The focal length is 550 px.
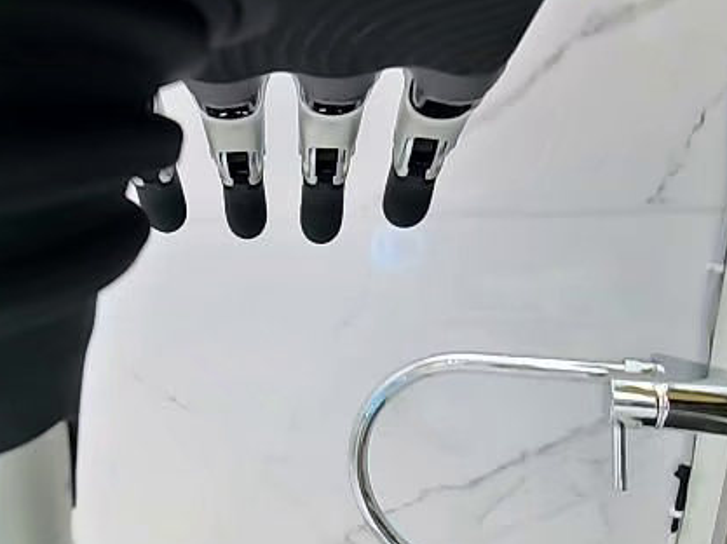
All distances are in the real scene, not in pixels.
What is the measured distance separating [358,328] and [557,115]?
10.94 inches

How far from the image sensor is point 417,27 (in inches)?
3.38

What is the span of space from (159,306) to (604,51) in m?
0.53

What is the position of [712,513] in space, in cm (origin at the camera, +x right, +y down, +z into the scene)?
(29.8, 21.1, 51.7)

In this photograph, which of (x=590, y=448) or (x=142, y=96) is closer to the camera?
(x=142, y=96)

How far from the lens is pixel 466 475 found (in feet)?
2.05

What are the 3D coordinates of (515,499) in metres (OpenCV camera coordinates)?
(0.162, 0.249, 0.619)

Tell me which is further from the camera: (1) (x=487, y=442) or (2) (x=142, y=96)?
(1) (x=487, y=442)

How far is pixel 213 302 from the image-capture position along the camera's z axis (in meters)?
0.64

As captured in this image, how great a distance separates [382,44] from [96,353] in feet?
2.38

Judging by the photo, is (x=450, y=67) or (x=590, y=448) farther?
(x=590, y=448)

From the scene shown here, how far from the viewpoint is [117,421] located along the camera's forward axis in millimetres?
716

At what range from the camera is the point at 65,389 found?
59 millimetres

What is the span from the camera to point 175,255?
636 mm

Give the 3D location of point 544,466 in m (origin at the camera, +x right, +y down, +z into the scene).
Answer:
(0.187, 0.206, 0.604)

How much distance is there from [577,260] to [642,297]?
6.3 centimetres

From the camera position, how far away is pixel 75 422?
6.5 centimetres

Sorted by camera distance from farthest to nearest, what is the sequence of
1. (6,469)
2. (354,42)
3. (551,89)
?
(551,89) → (354,42) → (6,469)

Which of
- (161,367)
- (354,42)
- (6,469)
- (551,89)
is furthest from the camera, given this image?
(161,367)

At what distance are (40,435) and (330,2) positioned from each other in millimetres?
67

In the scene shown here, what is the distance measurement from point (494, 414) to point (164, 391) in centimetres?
40.7

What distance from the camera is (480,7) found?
8.5cm

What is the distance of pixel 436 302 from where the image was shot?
58.7cm
